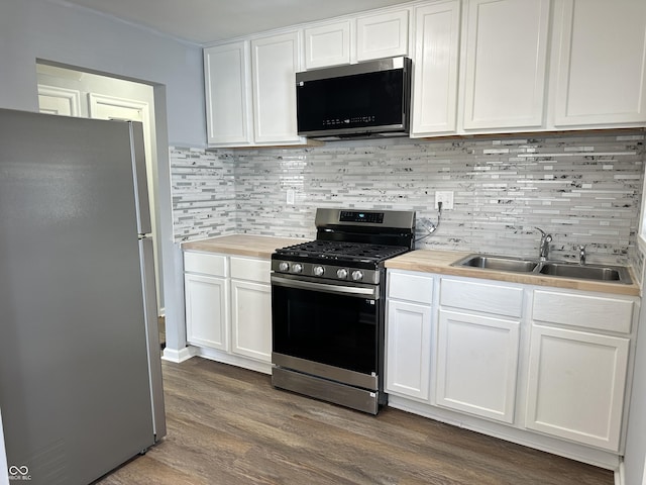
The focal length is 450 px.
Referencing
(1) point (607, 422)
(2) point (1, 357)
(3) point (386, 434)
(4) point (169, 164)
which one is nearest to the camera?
(2) point (1, 357)

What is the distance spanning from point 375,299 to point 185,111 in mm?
1960

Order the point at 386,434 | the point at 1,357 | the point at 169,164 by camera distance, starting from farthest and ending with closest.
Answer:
1. the point at 169,164
2. the point at 386,434
3. the point at 1,357

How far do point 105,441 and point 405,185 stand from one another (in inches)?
86.2

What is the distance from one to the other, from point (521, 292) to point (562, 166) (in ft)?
2.70

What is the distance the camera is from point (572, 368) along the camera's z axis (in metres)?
2.06

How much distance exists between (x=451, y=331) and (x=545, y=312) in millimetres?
462

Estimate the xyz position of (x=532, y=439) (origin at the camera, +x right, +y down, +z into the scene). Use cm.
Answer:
(105, 99, 226)

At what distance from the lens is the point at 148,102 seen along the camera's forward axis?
4223mm

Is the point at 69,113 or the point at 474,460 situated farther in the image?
the point at 69,113

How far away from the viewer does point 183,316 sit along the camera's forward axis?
337 cm

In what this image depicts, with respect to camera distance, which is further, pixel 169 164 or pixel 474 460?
pixel 169 164

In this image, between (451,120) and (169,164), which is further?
(169,164)

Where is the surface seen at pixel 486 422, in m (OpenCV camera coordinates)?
(0.86, 0.95, 2.38)

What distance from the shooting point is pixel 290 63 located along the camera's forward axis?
2.94m

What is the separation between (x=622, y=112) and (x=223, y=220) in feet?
8.96

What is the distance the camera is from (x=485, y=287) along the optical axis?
87.3 inches

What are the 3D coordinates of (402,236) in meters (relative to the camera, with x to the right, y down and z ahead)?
(0.51, -0.04, 2.88)

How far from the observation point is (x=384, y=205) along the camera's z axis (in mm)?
3055

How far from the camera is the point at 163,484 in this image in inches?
78.8

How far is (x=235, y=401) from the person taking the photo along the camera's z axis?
274 cm

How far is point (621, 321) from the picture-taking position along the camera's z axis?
1.93m

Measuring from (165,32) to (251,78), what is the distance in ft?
2.06
